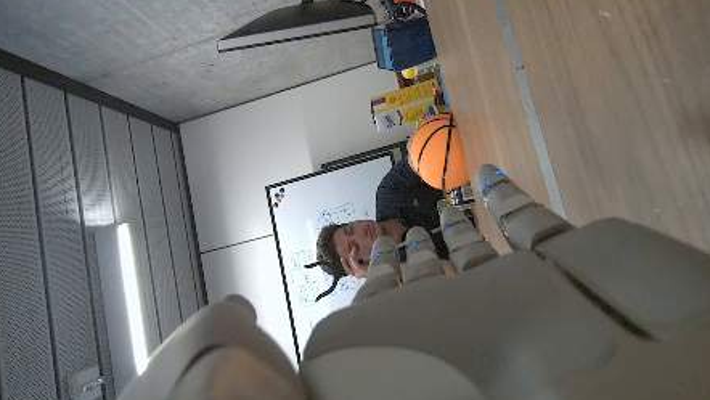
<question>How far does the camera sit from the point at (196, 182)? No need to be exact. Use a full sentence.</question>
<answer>The range from the camera to the point at (196, 182) is 247 centimetres.</answer>
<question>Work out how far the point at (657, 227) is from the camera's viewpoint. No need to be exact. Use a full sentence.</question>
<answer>Seen from the camera, the point at (657, 227) lies at a depth of 16 centimetres.</answer>
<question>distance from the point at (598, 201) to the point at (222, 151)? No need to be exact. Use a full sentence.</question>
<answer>A string stretched from the point at (598, 201) to the point at (222, 151) would measure 252 centimetres.</answer>
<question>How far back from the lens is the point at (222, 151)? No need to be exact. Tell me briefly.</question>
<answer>The scene depth at the point at (222, 151) is 246 centimetres.</answer>
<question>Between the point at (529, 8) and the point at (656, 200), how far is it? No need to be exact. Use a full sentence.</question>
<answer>A straight line from the point at (656, 200) to the point at (529, 8) would be 13 centimetres long.</answer>
